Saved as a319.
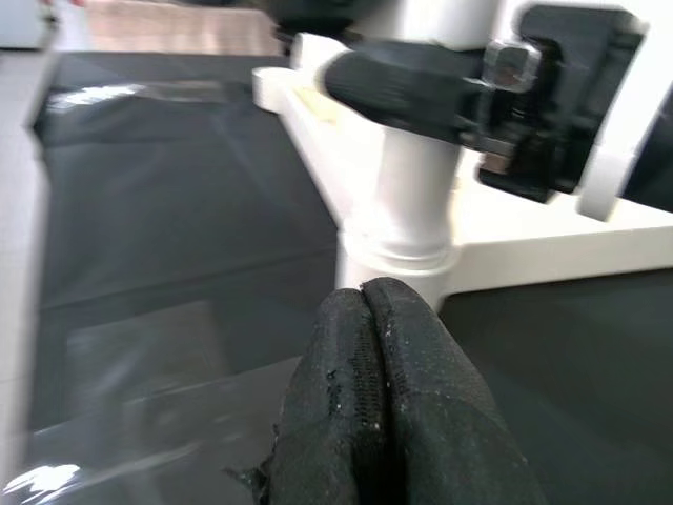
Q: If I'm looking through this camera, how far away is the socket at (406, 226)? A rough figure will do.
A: Approximately 7 inches.
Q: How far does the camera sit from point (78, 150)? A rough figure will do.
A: Approximately 13 inches.
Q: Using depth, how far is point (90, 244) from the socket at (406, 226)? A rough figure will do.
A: Approximately 7 inches.
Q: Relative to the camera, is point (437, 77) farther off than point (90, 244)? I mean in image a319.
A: No.
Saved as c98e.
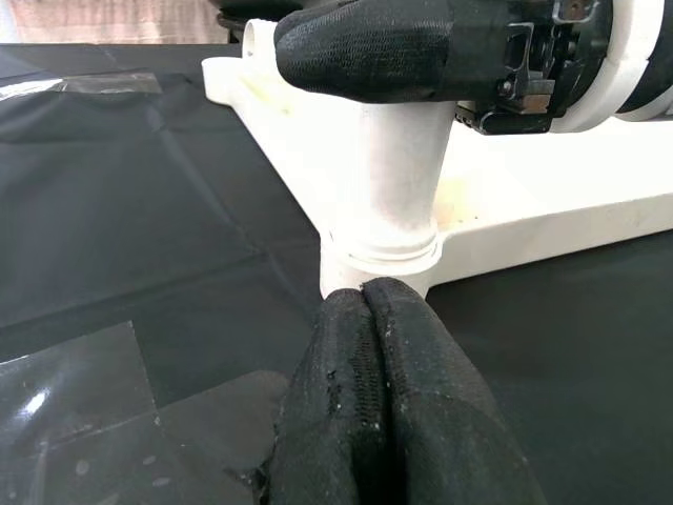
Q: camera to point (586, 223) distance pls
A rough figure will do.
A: Approximately 9 inches.
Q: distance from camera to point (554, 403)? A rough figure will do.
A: Approximately 7 inches.
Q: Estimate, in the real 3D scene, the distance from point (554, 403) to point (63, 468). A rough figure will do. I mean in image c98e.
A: Approximately 7 inches.
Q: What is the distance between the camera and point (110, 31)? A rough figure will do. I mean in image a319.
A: Approximately 34 inches.
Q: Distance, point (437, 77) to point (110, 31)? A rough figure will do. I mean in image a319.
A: Approximately 39 inches.
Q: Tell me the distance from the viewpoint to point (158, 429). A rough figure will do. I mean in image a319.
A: Approximately 6 inches.
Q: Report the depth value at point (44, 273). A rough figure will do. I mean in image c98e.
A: Approximately 8 inches.
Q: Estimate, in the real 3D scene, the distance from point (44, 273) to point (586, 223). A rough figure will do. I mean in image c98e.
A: Approximately 11 inches.
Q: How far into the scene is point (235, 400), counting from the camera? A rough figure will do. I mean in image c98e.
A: Approximately 6 inches.
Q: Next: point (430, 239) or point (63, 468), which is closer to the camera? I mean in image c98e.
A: Point (63, 468).
